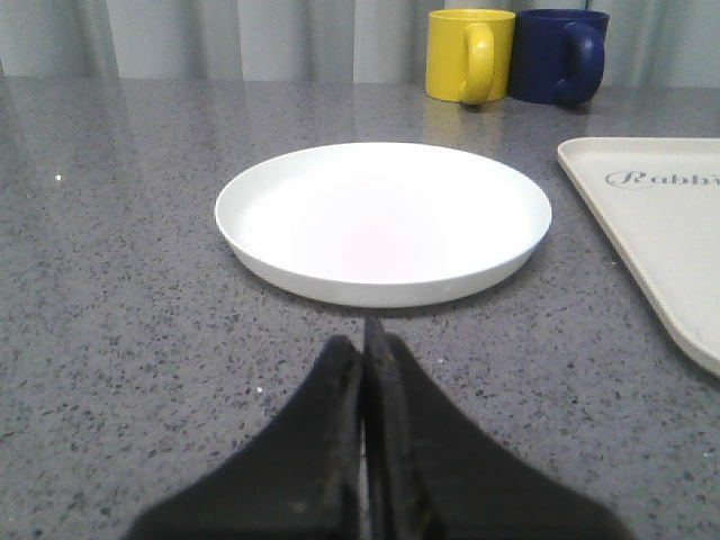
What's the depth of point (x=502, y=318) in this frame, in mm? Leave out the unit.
243
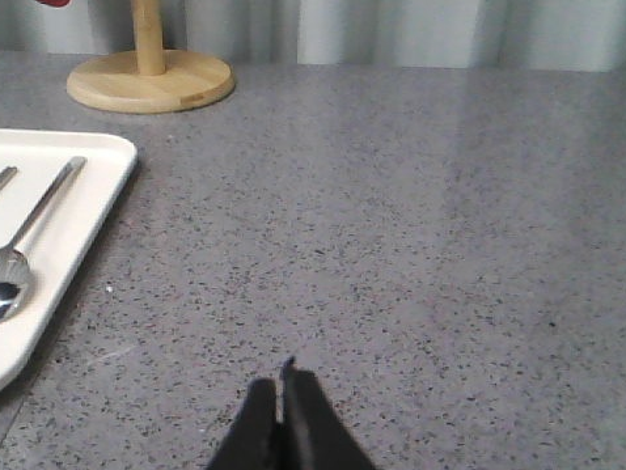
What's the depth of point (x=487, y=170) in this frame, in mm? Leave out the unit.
473
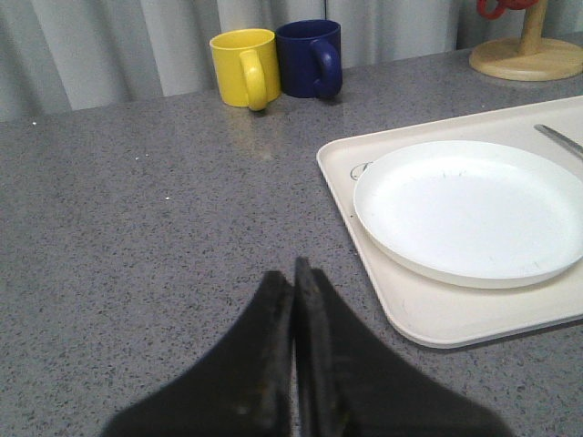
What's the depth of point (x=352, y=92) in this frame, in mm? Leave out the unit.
617
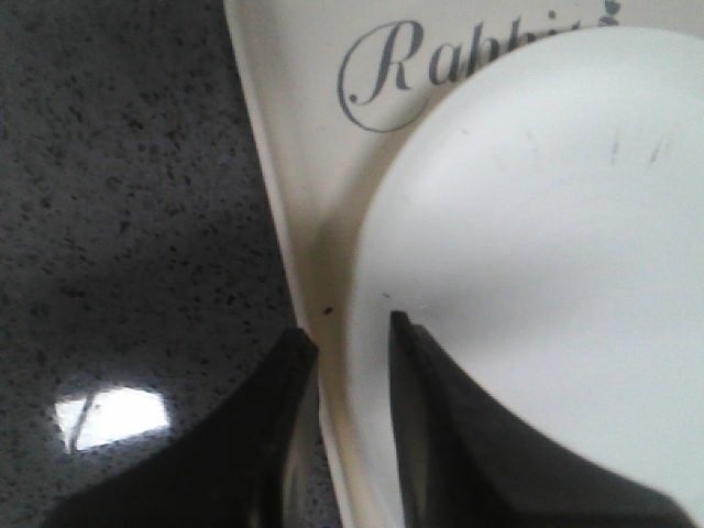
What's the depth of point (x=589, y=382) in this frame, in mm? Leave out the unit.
179
